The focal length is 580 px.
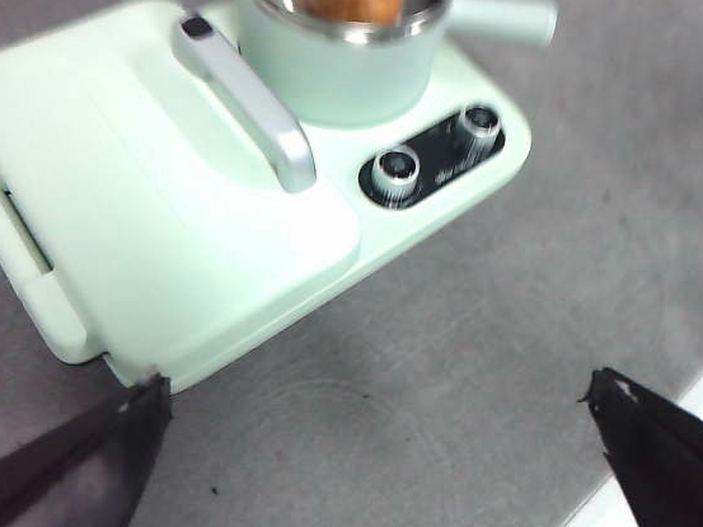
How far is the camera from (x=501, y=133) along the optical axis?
445 millimetres

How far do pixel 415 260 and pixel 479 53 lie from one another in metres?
0.252

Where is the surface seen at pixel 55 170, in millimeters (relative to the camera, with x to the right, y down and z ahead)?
(-177, -56, 357)

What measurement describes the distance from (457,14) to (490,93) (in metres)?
0.076

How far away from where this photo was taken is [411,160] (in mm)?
405

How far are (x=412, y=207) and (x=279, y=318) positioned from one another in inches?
4.88

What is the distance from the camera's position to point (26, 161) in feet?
1.173

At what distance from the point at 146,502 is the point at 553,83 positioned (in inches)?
19.84

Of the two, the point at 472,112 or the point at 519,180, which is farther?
the point at 519,180

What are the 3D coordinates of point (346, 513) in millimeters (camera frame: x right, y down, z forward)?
(-3, 157, 368)

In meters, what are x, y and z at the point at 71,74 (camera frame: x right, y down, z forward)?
(-0.184, -0.125, 0.390)

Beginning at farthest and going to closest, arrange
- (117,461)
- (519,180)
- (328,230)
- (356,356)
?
(519,180)
(356,356)
(328,230)
(117,461)

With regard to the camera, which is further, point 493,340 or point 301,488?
point 493,340

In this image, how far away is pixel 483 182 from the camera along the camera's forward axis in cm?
43.1

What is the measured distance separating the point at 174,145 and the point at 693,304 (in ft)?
1.378

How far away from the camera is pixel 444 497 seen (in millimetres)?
379

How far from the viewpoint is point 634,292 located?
1.527 ft

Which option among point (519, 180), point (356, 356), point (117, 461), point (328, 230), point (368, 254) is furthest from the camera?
point (519, 180)

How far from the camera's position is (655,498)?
0.096 m

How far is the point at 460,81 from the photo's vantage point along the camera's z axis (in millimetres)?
474

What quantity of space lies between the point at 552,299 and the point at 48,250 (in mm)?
353

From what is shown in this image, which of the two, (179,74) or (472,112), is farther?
(472,112)

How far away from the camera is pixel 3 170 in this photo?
35.7cm
